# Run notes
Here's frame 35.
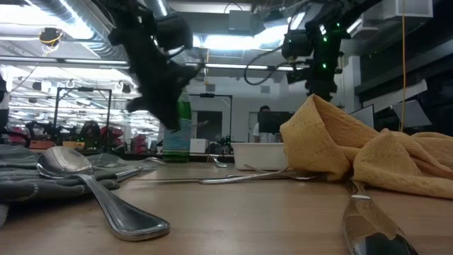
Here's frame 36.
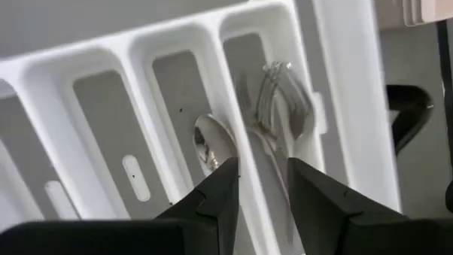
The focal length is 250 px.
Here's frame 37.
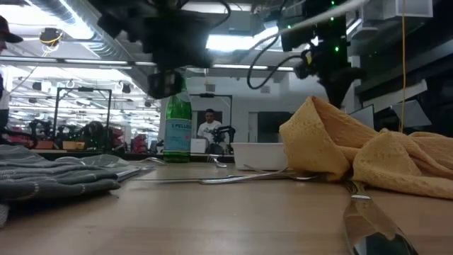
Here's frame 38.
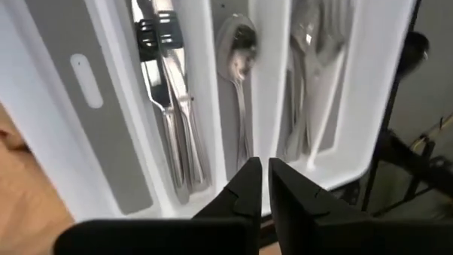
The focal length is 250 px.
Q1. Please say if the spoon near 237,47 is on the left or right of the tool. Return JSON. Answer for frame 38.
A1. {"value": "left"}

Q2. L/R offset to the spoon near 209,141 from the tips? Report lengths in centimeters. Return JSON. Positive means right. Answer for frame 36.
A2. {"right_cm": -3.4}

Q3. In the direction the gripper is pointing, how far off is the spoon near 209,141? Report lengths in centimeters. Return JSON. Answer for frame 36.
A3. {"value_cm": 8.1}

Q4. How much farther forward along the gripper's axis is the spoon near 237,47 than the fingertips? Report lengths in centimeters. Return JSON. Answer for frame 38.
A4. {"value_cm": 11.6}

